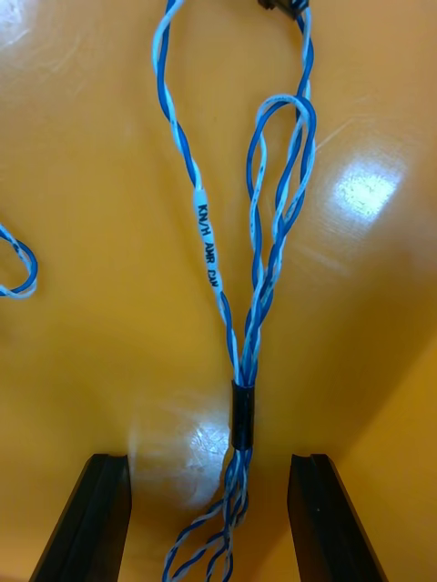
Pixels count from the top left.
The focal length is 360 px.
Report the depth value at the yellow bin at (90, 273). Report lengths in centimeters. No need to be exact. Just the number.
8
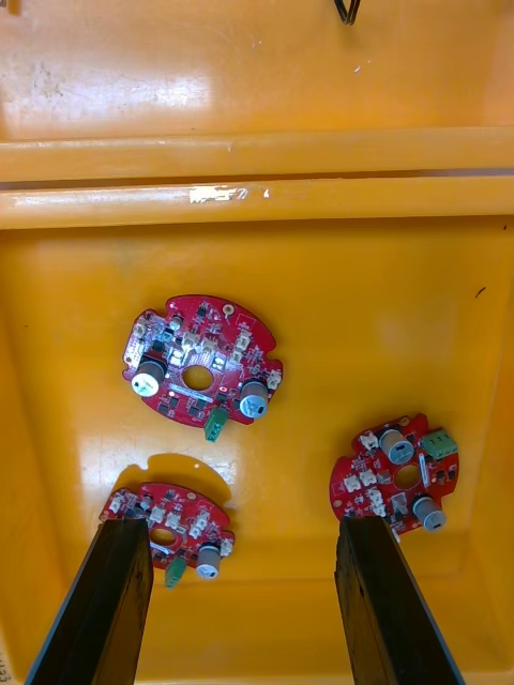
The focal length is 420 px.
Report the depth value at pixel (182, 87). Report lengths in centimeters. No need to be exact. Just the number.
21
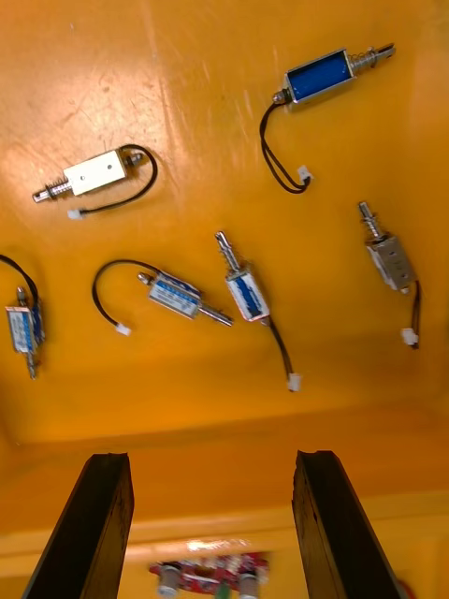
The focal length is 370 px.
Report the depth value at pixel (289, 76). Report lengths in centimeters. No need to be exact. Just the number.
17
